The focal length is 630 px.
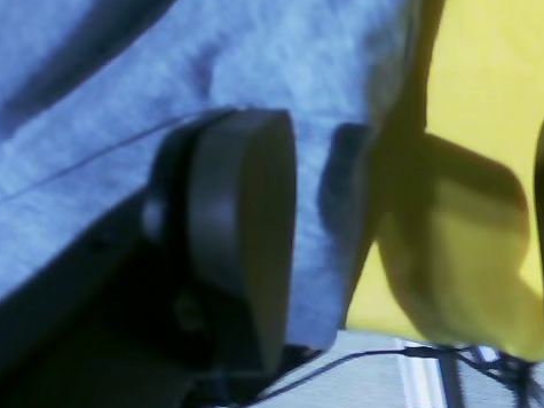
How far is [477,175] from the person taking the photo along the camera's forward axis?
131 millimetres

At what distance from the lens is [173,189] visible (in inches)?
3.45

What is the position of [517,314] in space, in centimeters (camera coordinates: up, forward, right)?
(-2.4, 13.0, 5.3)

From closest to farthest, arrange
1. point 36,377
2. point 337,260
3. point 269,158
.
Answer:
point 36,377
point 269,158
point 337,260

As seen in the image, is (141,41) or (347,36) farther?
(141,41)

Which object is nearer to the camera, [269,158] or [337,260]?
[269,158]

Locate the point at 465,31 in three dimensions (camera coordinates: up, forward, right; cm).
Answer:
(3.7, 12.7, 4.1)

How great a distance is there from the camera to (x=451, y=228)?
0.136 meters

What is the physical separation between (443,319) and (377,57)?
61 mm

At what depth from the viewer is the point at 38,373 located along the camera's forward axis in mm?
68

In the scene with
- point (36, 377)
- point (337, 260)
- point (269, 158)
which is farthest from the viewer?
point (337, 260)

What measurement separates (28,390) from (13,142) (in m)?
0.154

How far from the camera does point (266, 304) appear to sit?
3.85 inches

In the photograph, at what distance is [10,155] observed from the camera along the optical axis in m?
0.208

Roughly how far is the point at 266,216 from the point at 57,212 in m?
0.121

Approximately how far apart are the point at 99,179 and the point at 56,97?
0.090 feet

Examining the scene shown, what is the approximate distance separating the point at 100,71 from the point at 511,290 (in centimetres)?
12.6

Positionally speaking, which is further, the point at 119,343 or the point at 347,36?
the point at 347,36

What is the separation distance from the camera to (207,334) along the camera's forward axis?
9.5cm

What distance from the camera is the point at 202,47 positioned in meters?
0.166

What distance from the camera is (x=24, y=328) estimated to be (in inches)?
2.83

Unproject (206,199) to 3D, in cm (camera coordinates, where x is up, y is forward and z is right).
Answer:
(0.1, 8.7, -0.8)

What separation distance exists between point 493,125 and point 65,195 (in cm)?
12.8
